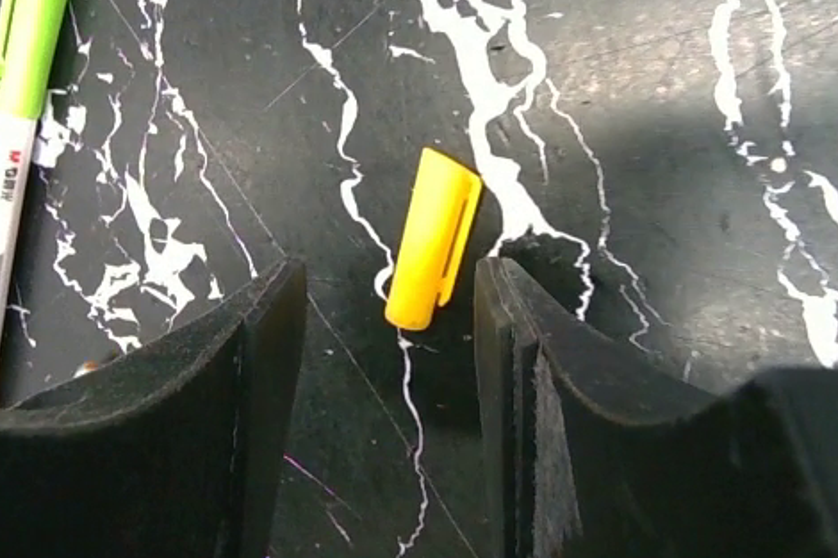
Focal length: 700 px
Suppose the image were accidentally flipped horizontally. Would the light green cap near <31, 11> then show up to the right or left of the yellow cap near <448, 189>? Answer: right
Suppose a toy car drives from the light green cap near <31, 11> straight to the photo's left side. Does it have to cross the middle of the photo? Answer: no
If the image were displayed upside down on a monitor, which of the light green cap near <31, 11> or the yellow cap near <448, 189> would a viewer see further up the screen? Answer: the yellow cap
